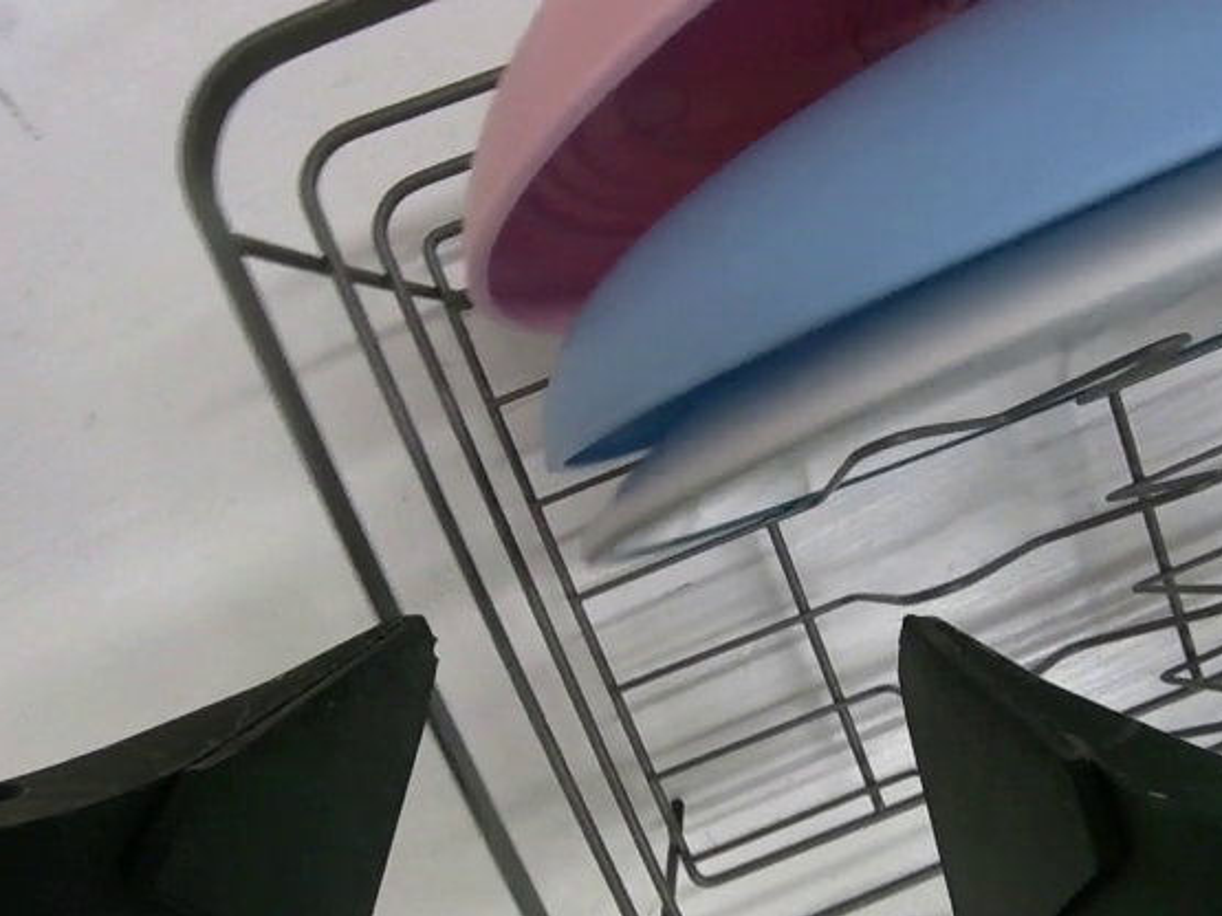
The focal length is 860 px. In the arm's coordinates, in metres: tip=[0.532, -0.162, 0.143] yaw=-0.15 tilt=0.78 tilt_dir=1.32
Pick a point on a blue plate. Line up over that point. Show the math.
Blue plate: at (1027, 111)
Going straight down, the gripper lands at: (638, 548)
Error right in the image ≈ 0.029 m
Error up in the image ≈ 0.062 m
Image right, in the arm's axes = (cos(yaw), sin(yaw)) = (cos(-0.15), sin(-0.15)) = (0.989, -0.149)
Image up, in the arm's axes = (-sin(yaw), cos(yaw)) = (0.149, 0.989)
Move = error right · image right + error up · image up = 0.029 · (0.989, -0.149) + 0.062 · (0.149, 0.989) = (0.038, 0.057) m
Goal = tip + move = (0.532, -0.162) + (0.038, 0.057) = (0.570, -0.105) m
Distance to move = √(0.038² + 0.057²) = 0.069 m
Lined up to begin with (within 0.02 m)? 0.069 ≥ 0.02, so no
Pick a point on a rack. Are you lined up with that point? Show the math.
Rack: at (1194, 615)
Going straight down, the gripper lands at: (638, 548)
Error right in the image ≈ 0.190 m
Error up in the image ≈ -0.028 m
Image right, in the arm's axes = (cos(yaw), sin(yaw)) = (cos(-0.15), sin(-0.15)) = (0.989, -0.149)
Image up, in the arm's axes = (-sin(yaw), cos(yaw)) = (0.149, 0.989)
Move = error right · image right + error up · image up = 0.190 · (0.989, -0.149) + (-0.028) · (0.149, 0.989) = (0.184, -0.056) m
Goal = tip + move = (0.532, -0.162) + (0.184, -0.056) = (0.716, -0.218) m
Distance to move = √(0.184² + (-0.056)²) = 0.192 m
Lined up (within 0.02 m)? 0.192 ≥ 0.02, so no
